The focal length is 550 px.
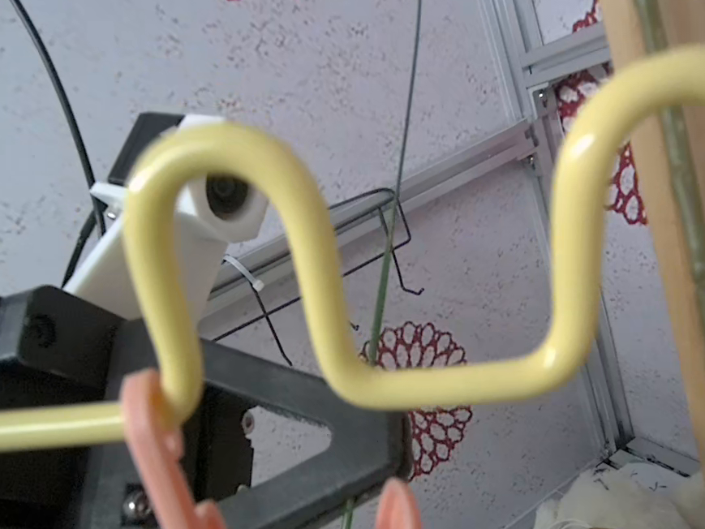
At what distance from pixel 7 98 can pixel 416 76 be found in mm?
355

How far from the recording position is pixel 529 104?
58.6cm

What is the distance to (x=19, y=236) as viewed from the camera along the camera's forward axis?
1.463 ft

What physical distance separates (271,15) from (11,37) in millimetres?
204

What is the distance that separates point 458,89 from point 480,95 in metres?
0.03

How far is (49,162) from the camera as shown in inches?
17.77

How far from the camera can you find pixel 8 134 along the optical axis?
441mm

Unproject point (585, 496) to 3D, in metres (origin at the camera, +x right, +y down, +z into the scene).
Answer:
(0.203, 0.188, 0.447)

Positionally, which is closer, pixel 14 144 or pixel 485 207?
pixel 14 144

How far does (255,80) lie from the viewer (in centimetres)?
50.7

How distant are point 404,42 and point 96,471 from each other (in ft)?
1.66

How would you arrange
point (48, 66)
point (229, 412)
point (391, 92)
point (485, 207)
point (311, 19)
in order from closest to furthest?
point (229, 412) < point (48, 66) < point (311, 19) < point (391, 92) < point (485, 207)

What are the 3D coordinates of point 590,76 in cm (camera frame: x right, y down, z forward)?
(22.9, -16.4, 54.1)

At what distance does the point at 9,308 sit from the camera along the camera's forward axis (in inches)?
4.89

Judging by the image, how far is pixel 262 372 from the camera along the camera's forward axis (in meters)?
0.13

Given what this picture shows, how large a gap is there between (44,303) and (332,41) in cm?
45.3

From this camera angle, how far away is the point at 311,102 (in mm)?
527

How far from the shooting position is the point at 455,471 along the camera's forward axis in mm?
611

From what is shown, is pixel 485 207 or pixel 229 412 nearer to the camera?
pixel 229 412

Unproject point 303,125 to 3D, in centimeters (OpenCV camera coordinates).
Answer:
(-4.5, -11.7, 52.6)

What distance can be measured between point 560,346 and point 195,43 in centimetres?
48.8

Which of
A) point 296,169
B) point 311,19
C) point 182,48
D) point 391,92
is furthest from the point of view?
point 391,92

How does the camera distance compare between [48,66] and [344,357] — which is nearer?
[344,357]
